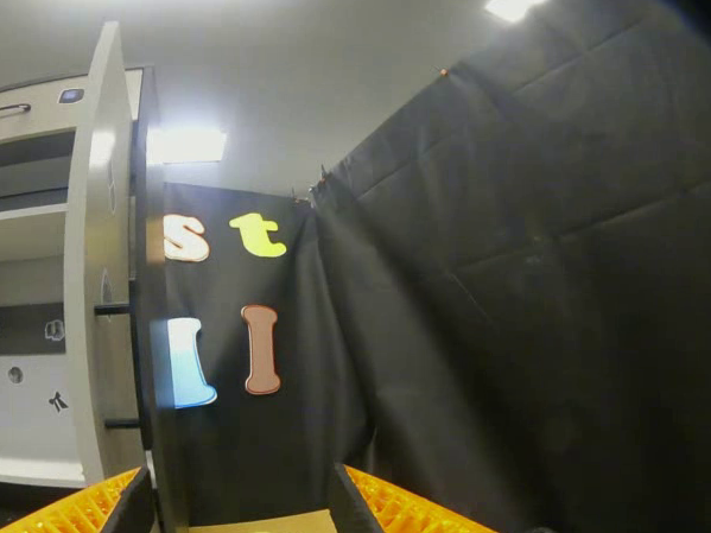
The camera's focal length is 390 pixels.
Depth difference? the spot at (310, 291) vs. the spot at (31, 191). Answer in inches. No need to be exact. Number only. 31
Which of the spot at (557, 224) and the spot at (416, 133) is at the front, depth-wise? spot at (557, 224)
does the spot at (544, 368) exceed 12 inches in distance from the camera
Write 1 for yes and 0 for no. 1
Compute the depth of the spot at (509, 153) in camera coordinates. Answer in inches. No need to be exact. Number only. 32
